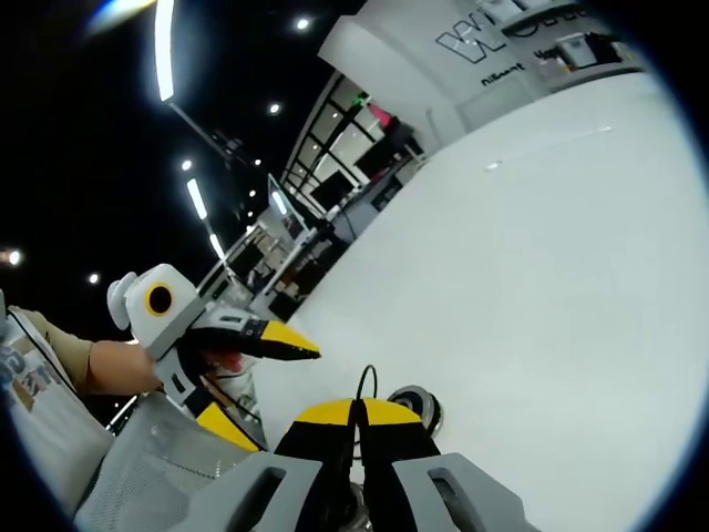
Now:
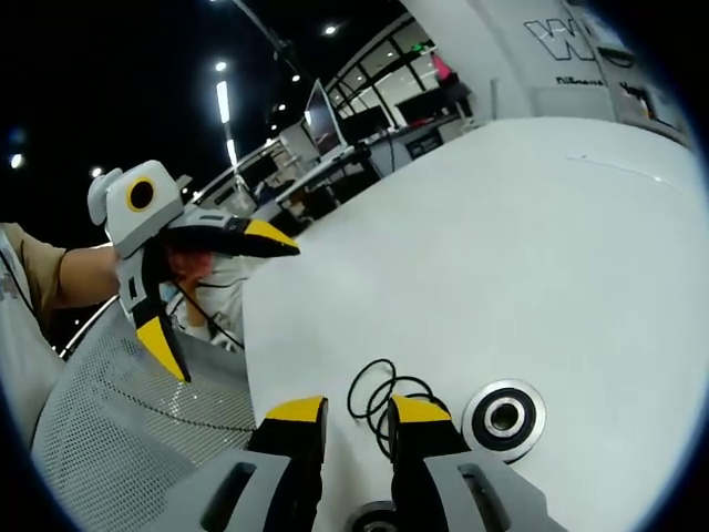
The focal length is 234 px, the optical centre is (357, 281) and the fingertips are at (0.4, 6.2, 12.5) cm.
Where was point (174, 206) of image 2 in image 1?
[194, 306]
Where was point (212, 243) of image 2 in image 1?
[234, 345]
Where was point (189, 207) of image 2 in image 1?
[210, 306]
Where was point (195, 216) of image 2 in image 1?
[215, 316]
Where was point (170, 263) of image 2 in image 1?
[204, 357]
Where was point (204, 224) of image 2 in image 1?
[223, 327]
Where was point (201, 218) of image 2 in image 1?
[220, 319]
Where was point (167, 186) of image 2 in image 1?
[184, 288]
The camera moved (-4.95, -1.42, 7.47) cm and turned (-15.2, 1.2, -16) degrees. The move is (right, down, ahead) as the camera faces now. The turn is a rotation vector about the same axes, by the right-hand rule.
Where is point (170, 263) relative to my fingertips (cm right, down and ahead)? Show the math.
In image 1: (204, 357)
Lens distortion: too large to triangulate
Depth: about 17.3 cm
Right of the camera: about -18.1 cm
Down from the camera: about -1.8 cm
From the fingertips = (right, down, depth) - fingertips = (-18.1, -1.8, 17.3) - (0.4, 6.2, 12.5) = (-18.5, -8.0, 4.8) cm
Between the fingers? no
